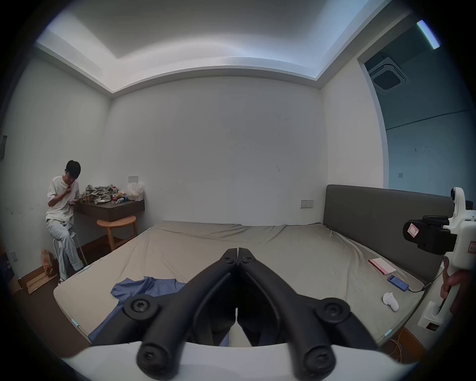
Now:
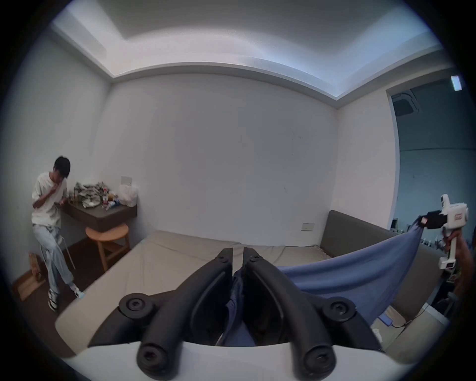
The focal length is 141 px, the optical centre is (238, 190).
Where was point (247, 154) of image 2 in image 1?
[238, 141]
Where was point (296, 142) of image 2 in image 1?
[282, 124]
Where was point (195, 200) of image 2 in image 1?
[195, 188]
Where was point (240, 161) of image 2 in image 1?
[232, 148]
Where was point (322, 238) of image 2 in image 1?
[324, 214]
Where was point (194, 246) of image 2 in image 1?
[196, 229]
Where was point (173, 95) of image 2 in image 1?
[168, 100]
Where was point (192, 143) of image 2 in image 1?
[188, 138]
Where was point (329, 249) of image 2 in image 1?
[331, 224]
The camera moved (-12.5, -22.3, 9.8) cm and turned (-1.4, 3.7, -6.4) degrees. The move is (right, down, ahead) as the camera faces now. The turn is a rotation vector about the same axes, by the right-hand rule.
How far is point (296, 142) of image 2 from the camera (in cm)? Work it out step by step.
Match in image 1: (282, 124)
Lens distortion: too large to triangulate
Estimated depth ≈ 140.6 cm
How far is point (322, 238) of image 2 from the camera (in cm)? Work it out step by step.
Match in image 1: (324, 214)
Lens distortion: too large to triangulate
Estimated depth ≈ 149.4 cm
